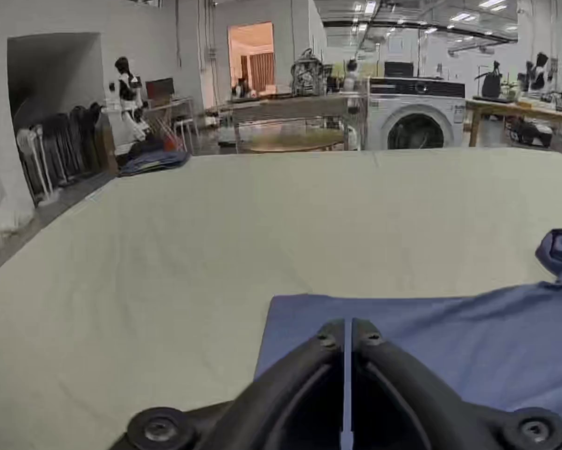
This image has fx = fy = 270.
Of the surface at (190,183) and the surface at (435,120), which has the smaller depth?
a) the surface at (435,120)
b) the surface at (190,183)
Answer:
b
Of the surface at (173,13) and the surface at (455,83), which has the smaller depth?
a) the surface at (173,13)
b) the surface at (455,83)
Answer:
b
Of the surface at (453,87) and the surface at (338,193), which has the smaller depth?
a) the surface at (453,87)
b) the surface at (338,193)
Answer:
b
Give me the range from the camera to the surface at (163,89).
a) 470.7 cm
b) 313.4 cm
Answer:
a
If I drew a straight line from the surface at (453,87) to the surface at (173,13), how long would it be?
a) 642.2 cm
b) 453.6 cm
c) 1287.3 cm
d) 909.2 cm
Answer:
a
